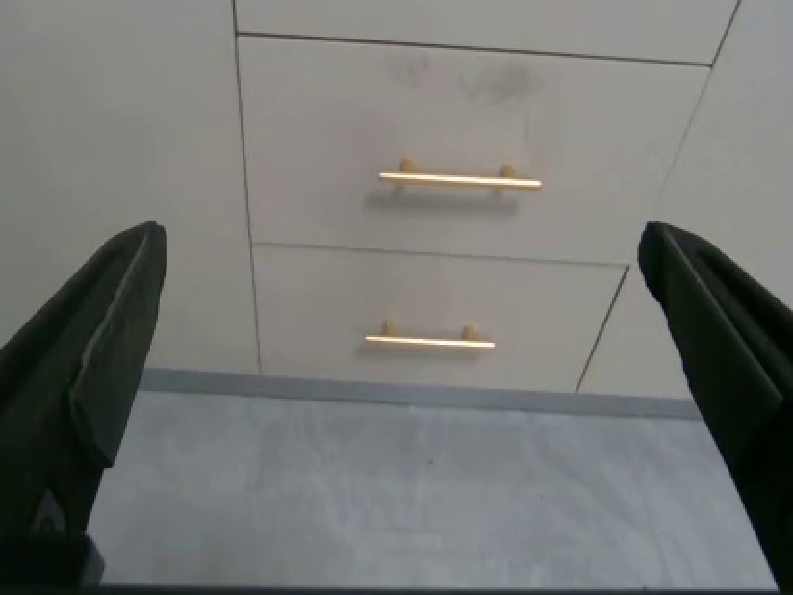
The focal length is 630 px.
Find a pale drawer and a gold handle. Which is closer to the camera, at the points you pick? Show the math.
Pale drawer: at (332, 291), depth: about 75.5 cm
Gold handle: at (409, 176), depth: about 63.0 cm
Depths: 63.0 < 75.5
Closer: gold handle
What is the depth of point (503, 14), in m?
0.54
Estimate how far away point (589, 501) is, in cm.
79.4
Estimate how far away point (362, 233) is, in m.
0.69
